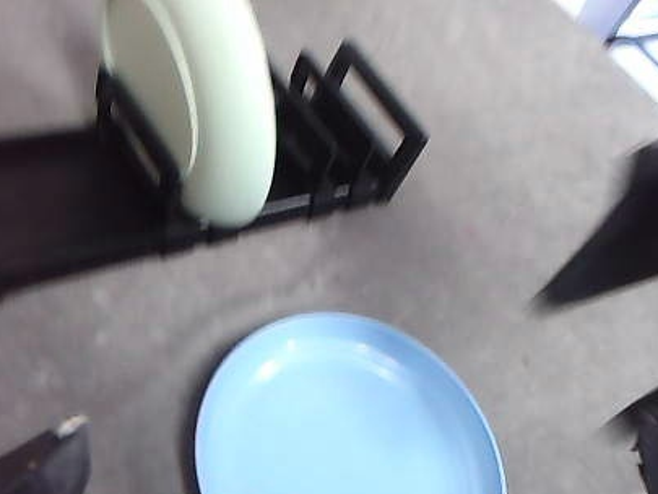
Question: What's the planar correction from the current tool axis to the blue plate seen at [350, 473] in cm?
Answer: 1.0 left and 21.3 down

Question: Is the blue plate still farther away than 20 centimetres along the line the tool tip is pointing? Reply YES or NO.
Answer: YES

